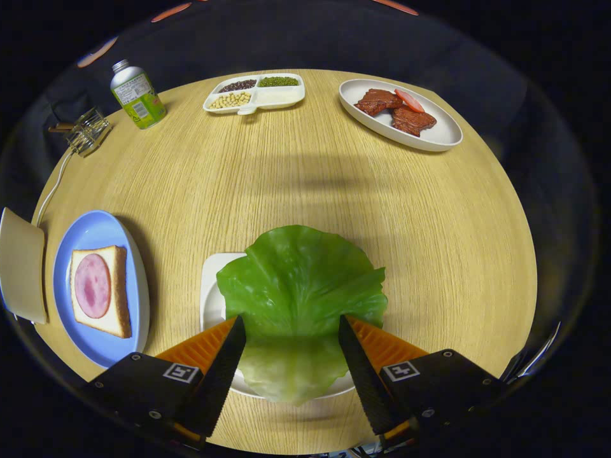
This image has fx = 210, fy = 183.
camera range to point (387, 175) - 8.3 in
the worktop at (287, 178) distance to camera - 8.1 in
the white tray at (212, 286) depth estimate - 6.0 in
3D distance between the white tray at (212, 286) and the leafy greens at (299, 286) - 2.9 in
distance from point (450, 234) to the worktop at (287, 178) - 7.4 in
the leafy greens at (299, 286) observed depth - 5.3 in
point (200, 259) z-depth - 6.8 in
